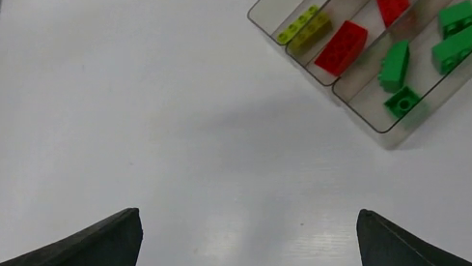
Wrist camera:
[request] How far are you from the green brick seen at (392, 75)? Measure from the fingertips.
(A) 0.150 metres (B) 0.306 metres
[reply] (B) 0.306 metres
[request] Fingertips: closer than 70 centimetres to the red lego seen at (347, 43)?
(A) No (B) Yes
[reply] (B) Yes
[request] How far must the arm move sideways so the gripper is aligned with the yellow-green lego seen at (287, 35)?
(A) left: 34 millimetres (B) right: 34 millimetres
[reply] (B) right: 34 millimetres
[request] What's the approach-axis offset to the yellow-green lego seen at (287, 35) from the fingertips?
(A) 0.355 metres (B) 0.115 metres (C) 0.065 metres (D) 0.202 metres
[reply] (A) 0.355 metres
